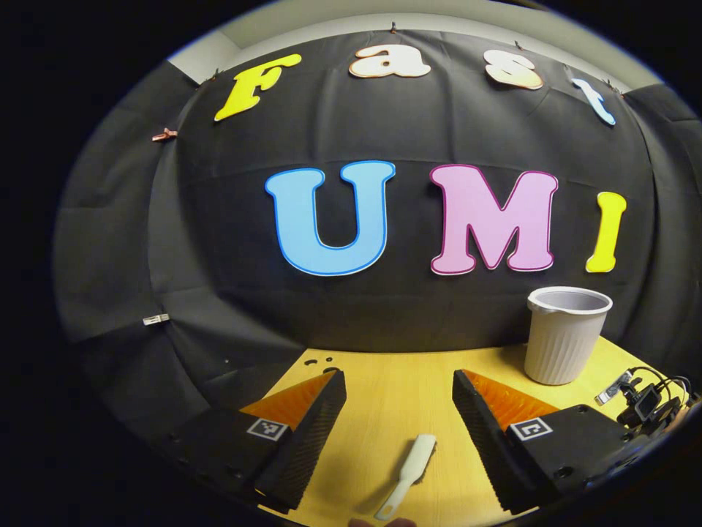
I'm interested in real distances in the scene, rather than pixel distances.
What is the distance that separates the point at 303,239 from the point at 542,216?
1.734 ft

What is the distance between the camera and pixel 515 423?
0.167 ft

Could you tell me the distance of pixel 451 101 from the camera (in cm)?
35.2

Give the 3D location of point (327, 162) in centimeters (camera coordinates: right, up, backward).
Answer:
(-5.8, 23.7, -44.8)

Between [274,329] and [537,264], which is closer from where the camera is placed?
[537,264]

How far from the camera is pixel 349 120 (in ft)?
1.37

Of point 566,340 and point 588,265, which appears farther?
point 588,265

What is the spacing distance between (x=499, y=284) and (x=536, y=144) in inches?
15.11

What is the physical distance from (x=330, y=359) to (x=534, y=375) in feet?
1.70

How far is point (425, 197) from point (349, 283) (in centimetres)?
26.0

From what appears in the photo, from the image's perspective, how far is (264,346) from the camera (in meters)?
0.64

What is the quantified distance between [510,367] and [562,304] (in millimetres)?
220

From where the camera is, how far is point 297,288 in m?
0.54

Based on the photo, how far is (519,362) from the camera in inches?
16.57

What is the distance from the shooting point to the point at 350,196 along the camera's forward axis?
45.6cm

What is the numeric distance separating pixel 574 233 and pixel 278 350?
0.88 metres

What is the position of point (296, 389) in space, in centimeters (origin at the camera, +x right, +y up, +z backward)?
(-3.4, -7.9, -11.1)

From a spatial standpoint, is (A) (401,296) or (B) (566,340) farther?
(A) (401,296)

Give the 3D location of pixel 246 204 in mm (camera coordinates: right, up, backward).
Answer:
(-258, 159, -513)

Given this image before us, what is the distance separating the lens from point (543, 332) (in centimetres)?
32.1

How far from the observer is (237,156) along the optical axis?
48.6 centimetres
